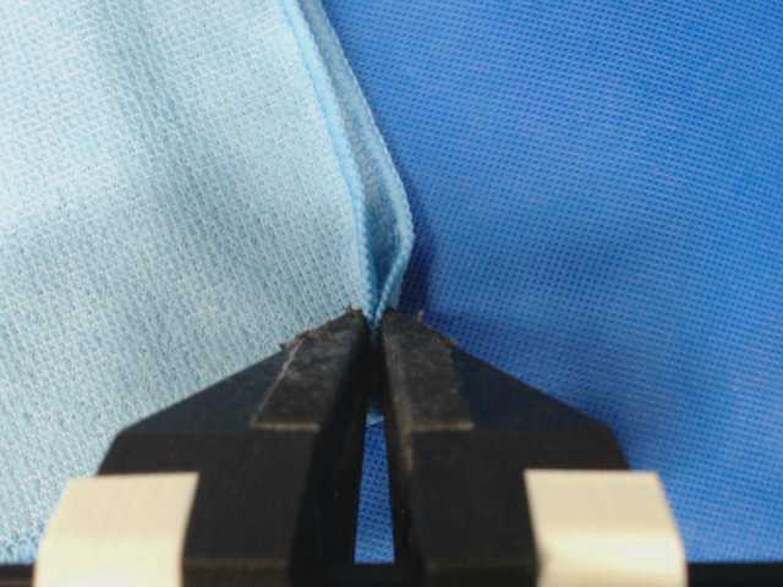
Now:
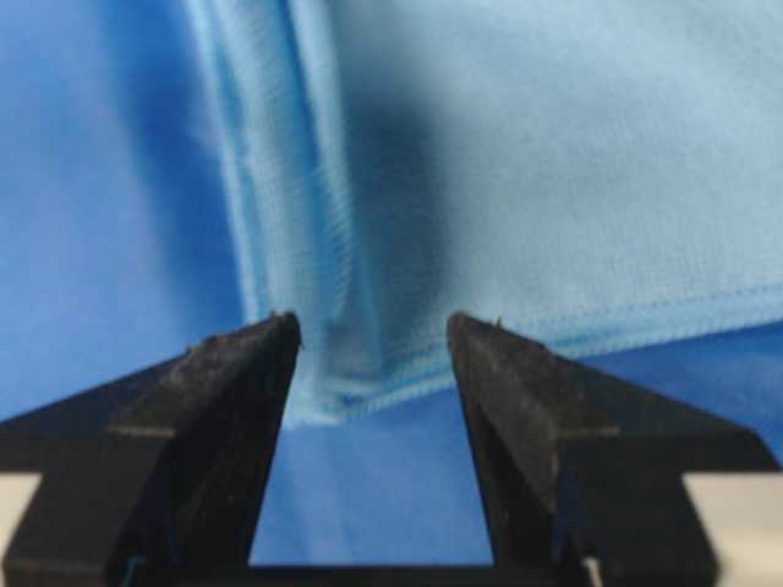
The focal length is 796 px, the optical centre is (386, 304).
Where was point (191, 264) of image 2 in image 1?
out of view
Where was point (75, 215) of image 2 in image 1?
out of view
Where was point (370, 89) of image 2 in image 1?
out of view
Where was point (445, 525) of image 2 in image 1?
out of view
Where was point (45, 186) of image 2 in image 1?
out of view
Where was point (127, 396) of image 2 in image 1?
on the gripper
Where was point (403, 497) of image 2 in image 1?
out of view
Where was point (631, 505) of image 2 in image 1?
on the gripper
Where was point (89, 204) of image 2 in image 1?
out of view
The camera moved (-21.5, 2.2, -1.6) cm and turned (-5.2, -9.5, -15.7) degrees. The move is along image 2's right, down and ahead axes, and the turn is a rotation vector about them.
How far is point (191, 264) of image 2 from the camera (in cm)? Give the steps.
Match in image 1: out of view, so can't triangulate
Estimated depth ~ 20.8 cm
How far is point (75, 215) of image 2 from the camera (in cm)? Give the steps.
Match in image 1: out of view, so can't triangulate
Estimated depth ~ 21.1 cm
